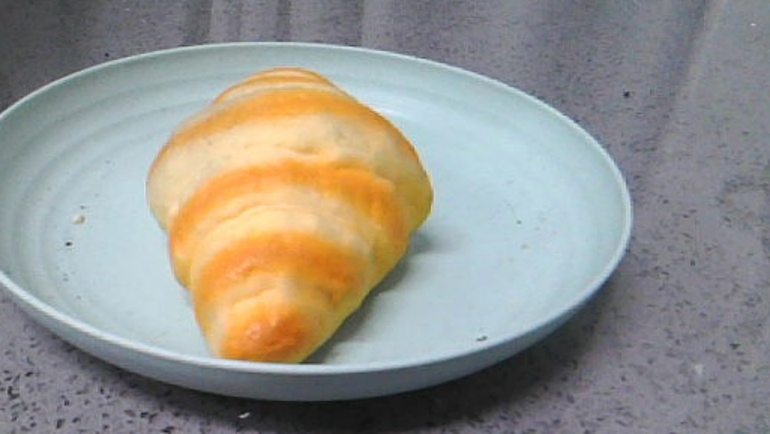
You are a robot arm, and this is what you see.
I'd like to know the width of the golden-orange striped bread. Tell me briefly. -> It's about 7.7 centimetres across.
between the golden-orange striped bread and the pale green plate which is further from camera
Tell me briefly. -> That would be the pale green plate.
